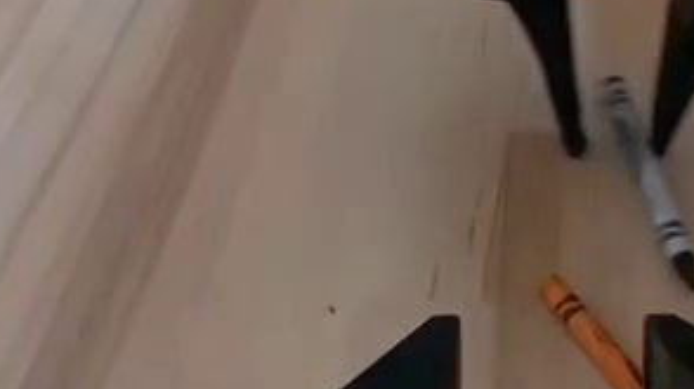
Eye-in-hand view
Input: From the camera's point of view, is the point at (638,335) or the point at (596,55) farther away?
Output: The point at (596,55)
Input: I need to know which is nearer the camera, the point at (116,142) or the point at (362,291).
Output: The point at (362,291)
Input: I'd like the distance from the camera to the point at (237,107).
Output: 30.3 cm
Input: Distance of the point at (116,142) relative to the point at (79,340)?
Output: 7.9 cm
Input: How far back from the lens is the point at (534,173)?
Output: 26.6 cm
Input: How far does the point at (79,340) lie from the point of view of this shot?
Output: 25.3 cm
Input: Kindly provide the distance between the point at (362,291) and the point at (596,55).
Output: 13.7 cm
